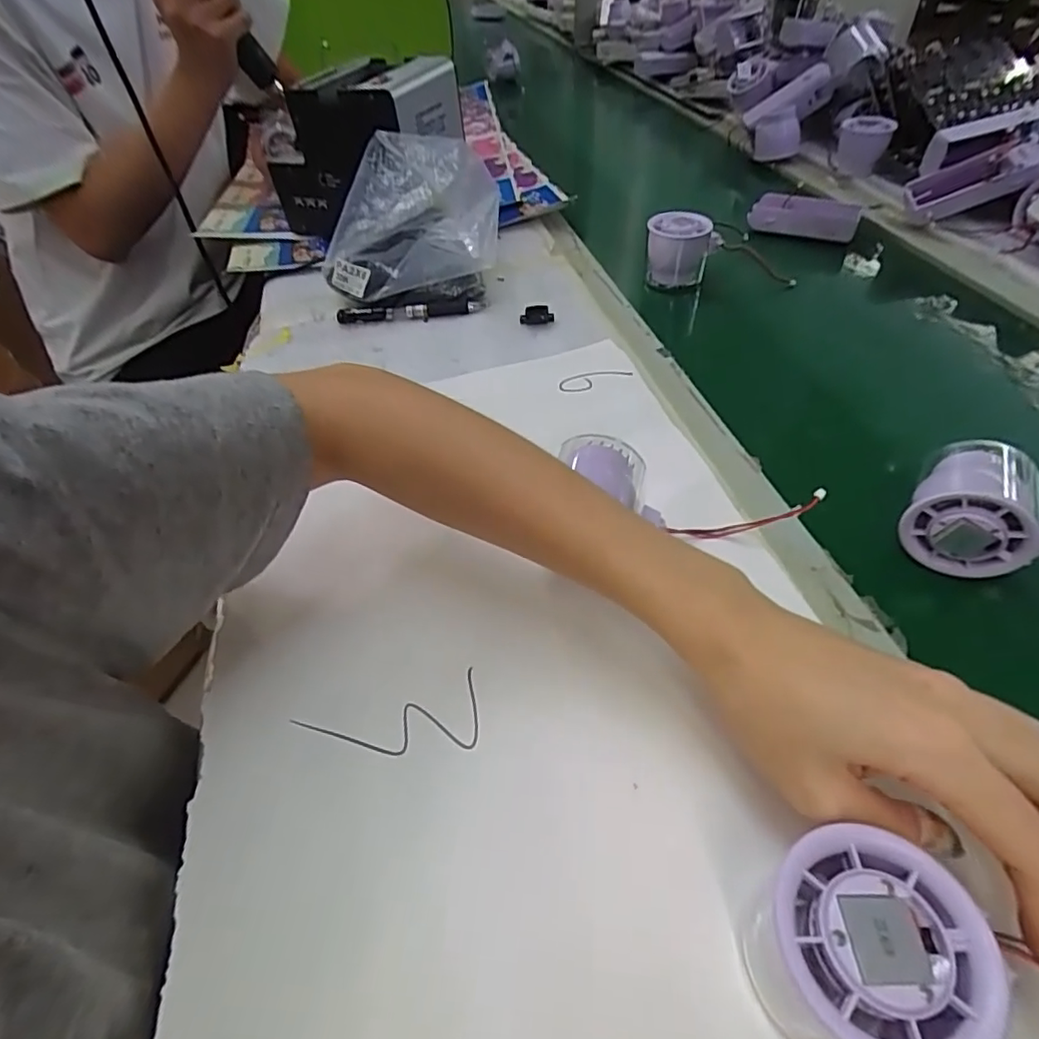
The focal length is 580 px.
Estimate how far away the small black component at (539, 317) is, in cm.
50.8
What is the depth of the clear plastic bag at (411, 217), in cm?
53.5
